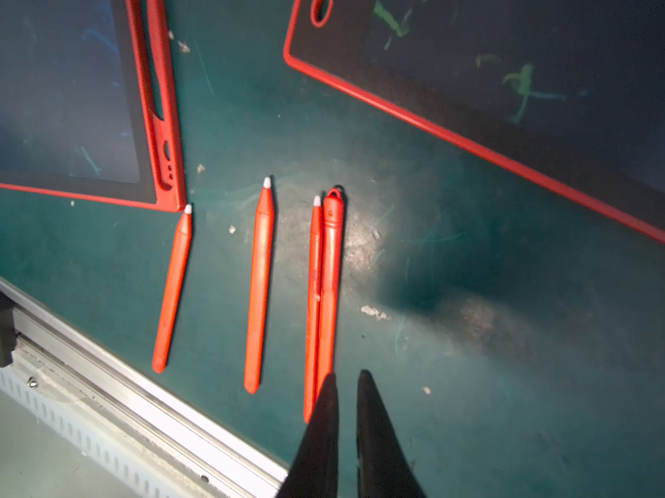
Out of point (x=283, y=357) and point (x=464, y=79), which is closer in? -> Should be point (x=464, y=79).
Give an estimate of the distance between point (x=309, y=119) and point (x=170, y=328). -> Roughly 145 millimetres in a straight line.
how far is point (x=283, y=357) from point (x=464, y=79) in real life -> 146 millimetres or so.
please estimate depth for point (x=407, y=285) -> It's 120 millimetres away.
